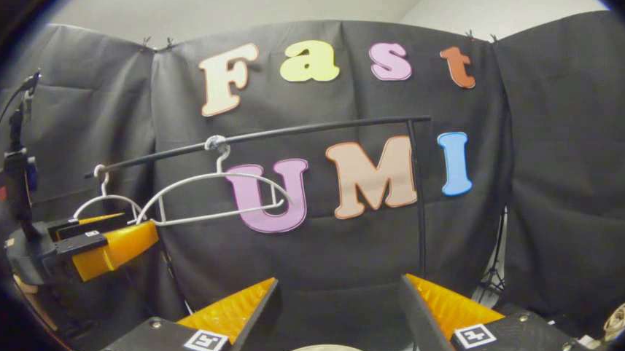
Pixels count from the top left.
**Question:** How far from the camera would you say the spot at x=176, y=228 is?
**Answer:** About 80.2cm.

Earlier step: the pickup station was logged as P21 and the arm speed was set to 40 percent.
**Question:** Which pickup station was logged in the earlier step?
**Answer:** Station P21

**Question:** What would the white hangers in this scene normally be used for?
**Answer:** They are normally used for hanging up clothes such as shirts and jackets.

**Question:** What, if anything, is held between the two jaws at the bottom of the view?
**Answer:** Nothing is held between them; the jaws are open and empty.

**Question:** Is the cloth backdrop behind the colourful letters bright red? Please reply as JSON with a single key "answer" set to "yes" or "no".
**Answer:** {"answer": "no"}

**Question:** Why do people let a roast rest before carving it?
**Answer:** Resting helps the meat keep its juices, so it stays moist when carved.

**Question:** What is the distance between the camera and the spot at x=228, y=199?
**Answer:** About 83.5cm.

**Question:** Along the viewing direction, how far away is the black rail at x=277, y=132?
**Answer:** About 50.6cm.

